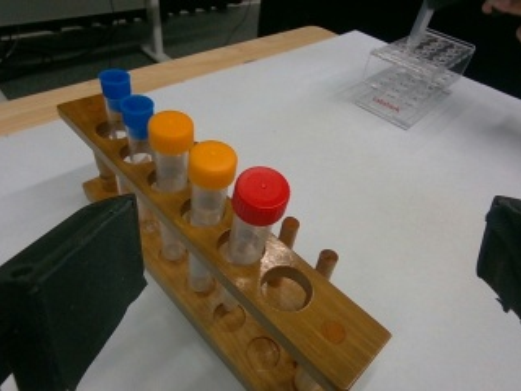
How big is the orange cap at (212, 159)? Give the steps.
True span ≈ 2.1 cm
Edge pixels: (207, 188), (216, 142)
Span in the image = √((216 - 207)² + (188 - 142)²) = 47 px
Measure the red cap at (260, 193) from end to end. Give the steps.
True span ≈ 2.2 cm
Edge pixels: (253, 223), (267, 168)
Span in the image = √((267 - 253)² + (223 - 168)²) = 57 px
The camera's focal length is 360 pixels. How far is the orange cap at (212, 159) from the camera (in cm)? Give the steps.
Distance from the camera = focal length · true span / span in the image = 360 · 2.1 / 47 = 16.1 cm
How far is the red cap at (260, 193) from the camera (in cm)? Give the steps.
Distance from the camera = focal length · true span / span in the image = 360 · 2.2 / 57 = 13.9 cm
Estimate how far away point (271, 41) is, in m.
0.641
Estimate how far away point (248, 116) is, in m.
0.411
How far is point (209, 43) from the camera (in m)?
2.030
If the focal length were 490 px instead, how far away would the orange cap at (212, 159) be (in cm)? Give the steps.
Distance from the camera = focal length · true span / span in the image = 490 · 2.1 / 47 = 21.9 cm
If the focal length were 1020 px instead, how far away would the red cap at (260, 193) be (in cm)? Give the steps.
Distance from the camera = focal length · true span / span in the image = 1020 · 2.2 / 57 = 39.4 cm
